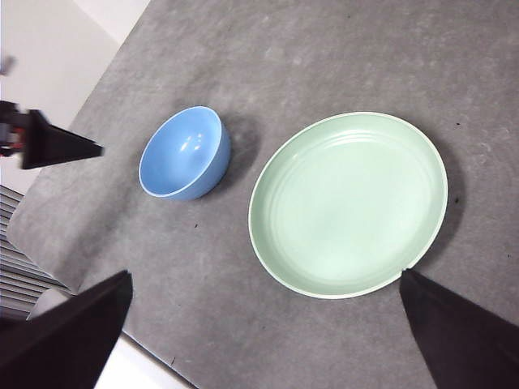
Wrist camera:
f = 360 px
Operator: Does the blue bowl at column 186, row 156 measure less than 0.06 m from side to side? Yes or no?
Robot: No
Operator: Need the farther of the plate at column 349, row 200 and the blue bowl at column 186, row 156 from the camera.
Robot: The blue bowl
